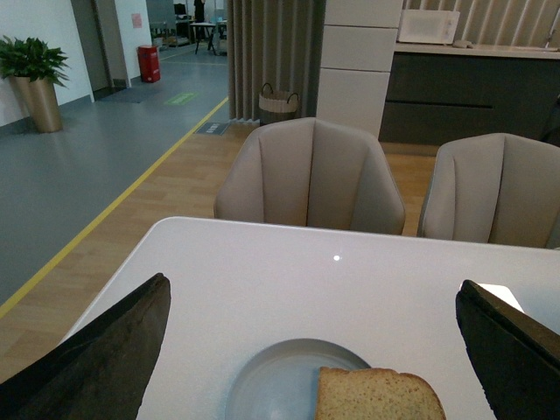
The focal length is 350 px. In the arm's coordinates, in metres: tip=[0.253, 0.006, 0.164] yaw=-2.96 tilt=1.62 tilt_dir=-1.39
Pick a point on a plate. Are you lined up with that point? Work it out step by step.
Plate: at (272, 385)
Going straight down, the gripper lands: below the image
Offset right in the image: about -0.006 m
Offset up in the image: about 0.215 m
Image right, in the arm's axes = (cos(yaw), sin(yaw)) = (cos(-2.96), sin(-2.96)) = (-0.984, -0.181)
Image up, in the arm's axes = (-sin(yaw), cos(yaw)) = (0.181, -0.984)
Move = offset right * image right + offset up * image up = -0.006 * (-0.984, -0.181) + 0.215 * (0.181, -0.984) = (0.045, -0.210) m
Target = tip + move = (0.253, 0.006) + (0.045, -0.210) = (0.298, -0.204) m
Length of the move = sqrt(0.045^2 + (-0.210)^2) = 0.215 m
Lined up (within 0.02 m)? 0.215 >= 0.02, so no
